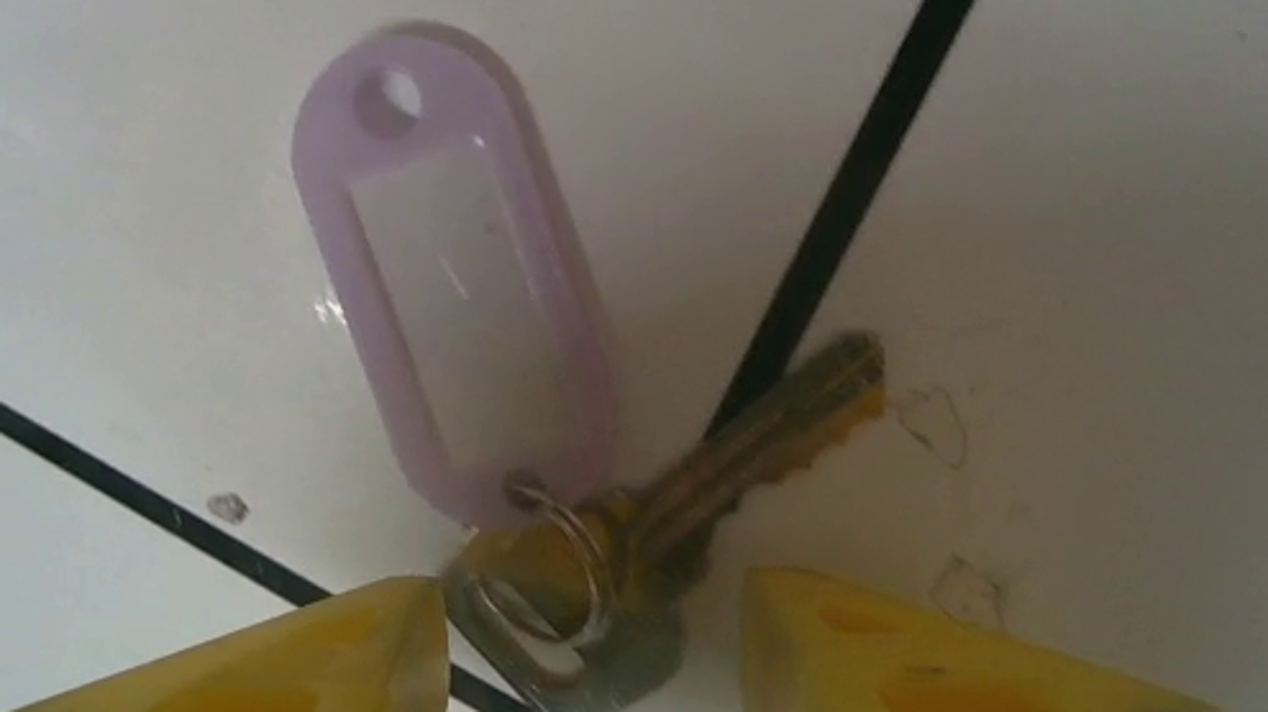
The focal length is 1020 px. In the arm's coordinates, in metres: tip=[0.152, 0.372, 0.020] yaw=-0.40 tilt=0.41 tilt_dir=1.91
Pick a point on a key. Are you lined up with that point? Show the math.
Key: at (567, 603)
Going straight down, the gripper lands at: (614, 581)
Offset right in the picture ≈ -0.004 m
Offset up in the picture ≈ -0.003 m
Picture right, in the arm's axes = (cos(yaw), sin(yaw)) = (cos(-0.40), sin(-0.40)) = (0.921, -0.389)
Picture up, in the arm's axes = (-sin(yaw), cos(yaw)) = (0.389, 0.921)
Move = offset right × picture right + offset up × picture up = -0.004 × (0.921, -0.389) + (-0.003) × (0.389, 0.921) = (-0.005, -0.001) m
New position = tip + move = (0.152, 0.372) + (-0.005, -0.001) = (0.147, 0.371) m
Distance to move = √((-0.005)² + (-0.001)²) = 0.005 m
Lined up (within 0.02 m)? 0.005 < 0.02, so yes
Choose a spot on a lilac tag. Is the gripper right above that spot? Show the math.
Lilac tag: at (421, 162)
Going straight down, the gripper lands at: (614, 581)
Offset right in the picture ≈ -0.018 m
Offset up in the picture ≈ 0.041 m
Picture right, in the arm's axes = (cos(yaw), sin(yaw)) = (cos(-0.40), sin(-0.40)) = (0.921, -0.389)
Picture up, in the arm's axes = (-sin(yaw), cos(yaw)) = (0.389, 0.921)
Move = offset right × picture right + offset up × picture up = -0.018 × (0.921, -0.389) + 0.041 × (0.389, 0.921) = (-0.001, 0.045) m
New position = tip + move = (0.152, 0.372) + (-0.001, 0.045) = (0.151, 0.417) m
Distance to move = √((-0.001)² + 0.045²) = 0.045 m
Lined up (within 0.02 m)? 0.045 ≥ 0.02, so no
